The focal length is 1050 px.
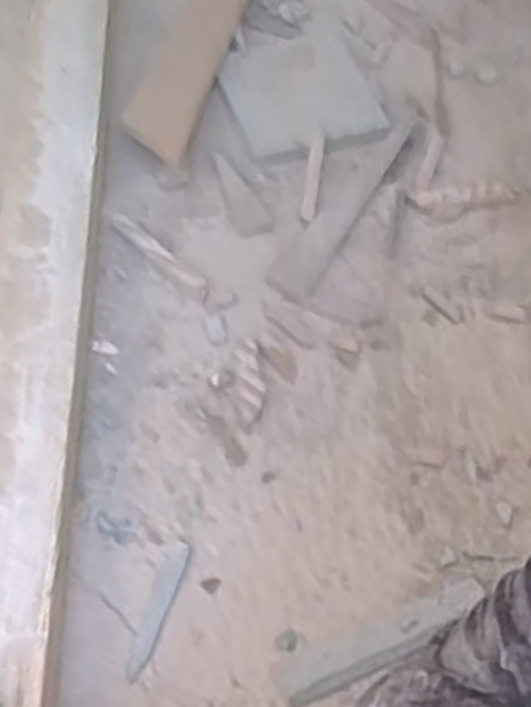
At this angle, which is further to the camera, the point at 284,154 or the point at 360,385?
the point at 284,154

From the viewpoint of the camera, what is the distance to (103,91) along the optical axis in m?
0.690

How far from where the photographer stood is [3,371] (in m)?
0.563

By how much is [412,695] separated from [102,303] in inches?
15.01

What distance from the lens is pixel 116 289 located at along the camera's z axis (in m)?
0.640

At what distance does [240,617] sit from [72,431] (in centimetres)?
12.9

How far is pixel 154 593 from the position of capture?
54.4 cm

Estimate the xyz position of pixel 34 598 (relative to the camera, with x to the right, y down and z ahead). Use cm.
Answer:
(-10.9, 11.5, 50.2)

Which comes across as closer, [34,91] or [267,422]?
[267,422]

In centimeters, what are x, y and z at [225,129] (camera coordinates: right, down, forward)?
(-2.7, -15.1, 70.2)

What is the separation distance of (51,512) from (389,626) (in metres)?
0.179

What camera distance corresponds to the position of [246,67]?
2.396ft

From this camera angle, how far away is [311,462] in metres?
0.589

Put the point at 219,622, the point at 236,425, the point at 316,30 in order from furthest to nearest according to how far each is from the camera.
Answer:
the point at 316,30
the point at 236,425
the point at 219,622

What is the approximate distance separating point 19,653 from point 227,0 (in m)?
0.491

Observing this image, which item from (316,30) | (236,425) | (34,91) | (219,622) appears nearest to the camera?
(219,622)

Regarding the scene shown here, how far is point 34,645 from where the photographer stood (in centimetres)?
49.2

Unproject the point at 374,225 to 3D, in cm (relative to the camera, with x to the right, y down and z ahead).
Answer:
(7.1, -8.3, 67.9)

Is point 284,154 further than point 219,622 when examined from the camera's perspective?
Yes

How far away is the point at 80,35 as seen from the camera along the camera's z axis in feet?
2.255

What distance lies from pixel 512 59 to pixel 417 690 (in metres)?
0.574

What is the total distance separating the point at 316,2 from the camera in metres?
0.775
